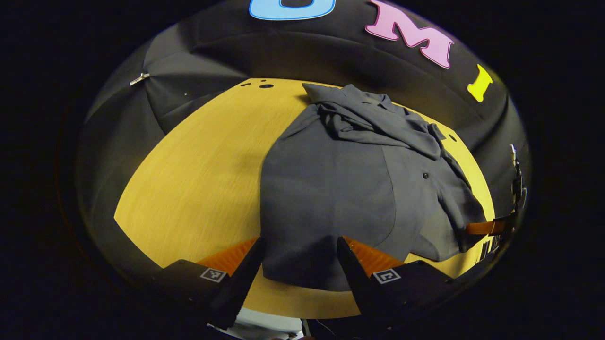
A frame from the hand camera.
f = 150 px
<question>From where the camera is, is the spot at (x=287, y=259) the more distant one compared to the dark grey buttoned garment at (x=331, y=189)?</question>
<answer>No</answer>
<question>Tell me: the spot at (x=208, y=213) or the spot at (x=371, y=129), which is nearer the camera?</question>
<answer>The spot at (x=208, y=213)</answer>
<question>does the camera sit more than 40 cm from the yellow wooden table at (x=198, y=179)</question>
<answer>No</answer>
